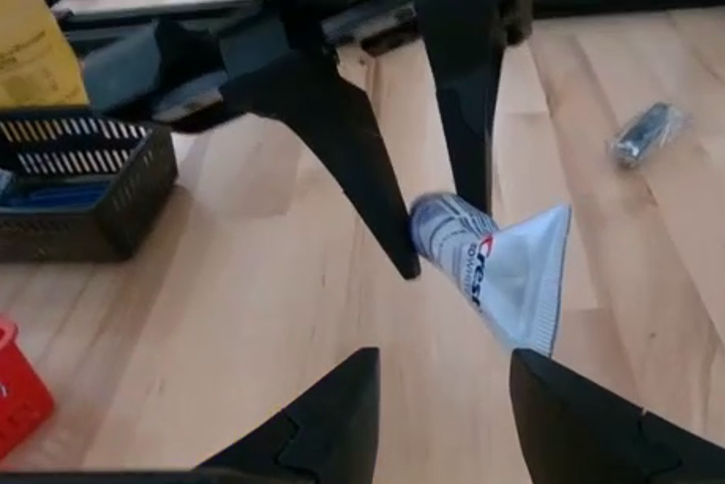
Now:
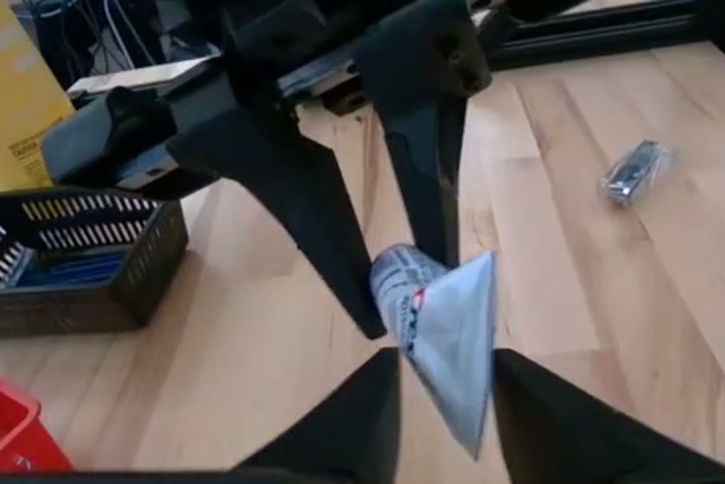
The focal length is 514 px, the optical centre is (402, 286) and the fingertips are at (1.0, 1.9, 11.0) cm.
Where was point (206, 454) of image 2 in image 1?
[190, 393]
